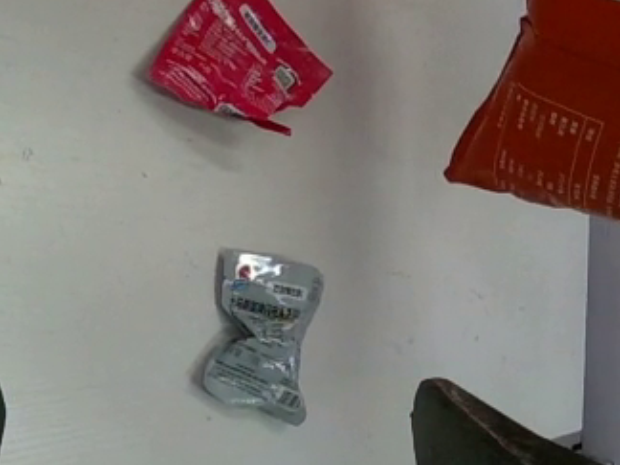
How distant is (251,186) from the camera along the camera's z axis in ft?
1.457

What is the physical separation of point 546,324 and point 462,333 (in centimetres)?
16.0

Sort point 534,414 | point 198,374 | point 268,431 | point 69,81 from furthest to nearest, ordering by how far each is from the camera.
point 534,414 → point 268,431 → point 198,374 → point 69,81

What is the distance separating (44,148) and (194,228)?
9.8 cm

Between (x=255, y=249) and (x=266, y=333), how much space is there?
53mm

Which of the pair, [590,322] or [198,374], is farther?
[590,322]

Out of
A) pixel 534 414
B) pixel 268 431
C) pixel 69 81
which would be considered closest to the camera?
pixel 69 81

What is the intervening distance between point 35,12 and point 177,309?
161mm

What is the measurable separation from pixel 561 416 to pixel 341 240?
0.398m

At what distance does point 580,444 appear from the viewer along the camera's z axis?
0.842 metres

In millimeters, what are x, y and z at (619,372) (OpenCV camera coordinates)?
(337, 155, 849)

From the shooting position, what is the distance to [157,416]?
38.5 cm

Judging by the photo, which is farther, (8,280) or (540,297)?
(540,297)

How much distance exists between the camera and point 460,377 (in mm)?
620

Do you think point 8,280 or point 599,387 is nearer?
point 8,280

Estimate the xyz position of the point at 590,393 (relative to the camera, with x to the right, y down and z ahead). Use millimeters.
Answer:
(313, 182, 864)

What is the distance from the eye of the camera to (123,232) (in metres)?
0.373

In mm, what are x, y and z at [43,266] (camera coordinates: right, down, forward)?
(-124, 16, 338)

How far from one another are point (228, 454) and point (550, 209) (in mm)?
453

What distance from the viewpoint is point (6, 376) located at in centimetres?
32.1

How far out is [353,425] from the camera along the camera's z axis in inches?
20.16

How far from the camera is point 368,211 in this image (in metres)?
0.529

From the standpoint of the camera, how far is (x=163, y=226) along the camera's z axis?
39.3 cm
